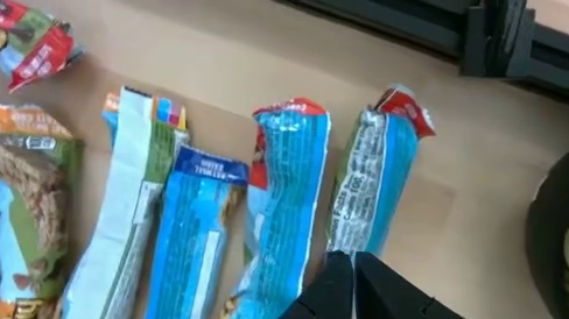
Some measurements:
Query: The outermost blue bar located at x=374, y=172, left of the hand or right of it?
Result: Right
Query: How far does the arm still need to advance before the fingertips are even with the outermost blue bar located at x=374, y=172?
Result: 0.054 m
